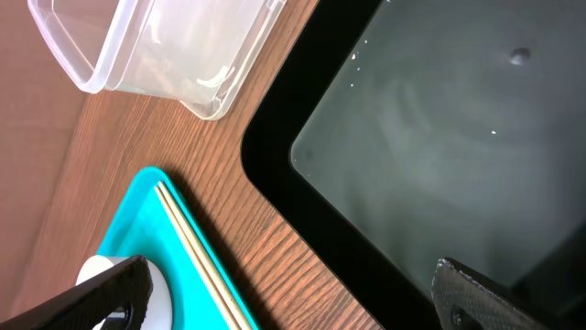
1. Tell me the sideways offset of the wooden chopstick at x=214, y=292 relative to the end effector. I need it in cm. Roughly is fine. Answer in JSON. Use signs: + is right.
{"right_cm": -6}
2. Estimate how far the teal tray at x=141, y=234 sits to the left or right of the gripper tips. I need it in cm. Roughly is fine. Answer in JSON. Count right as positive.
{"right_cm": -17}
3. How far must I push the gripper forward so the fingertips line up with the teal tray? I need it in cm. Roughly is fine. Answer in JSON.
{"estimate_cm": 19}
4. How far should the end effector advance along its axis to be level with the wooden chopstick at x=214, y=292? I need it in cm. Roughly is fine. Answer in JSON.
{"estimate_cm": 11}
